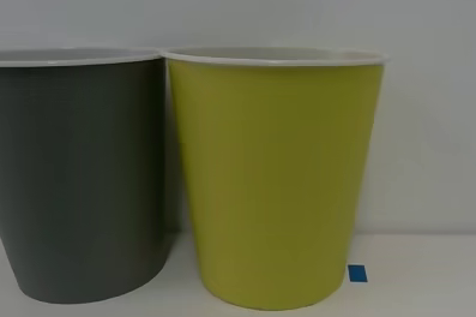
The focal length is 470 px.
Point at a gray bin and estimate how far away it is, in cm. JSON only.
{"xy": [77, 165], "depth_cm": 39.8}
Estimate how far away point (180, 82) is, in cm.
38.4
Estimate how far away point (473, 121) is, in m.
0.55
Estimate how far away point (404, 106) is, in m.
0.54
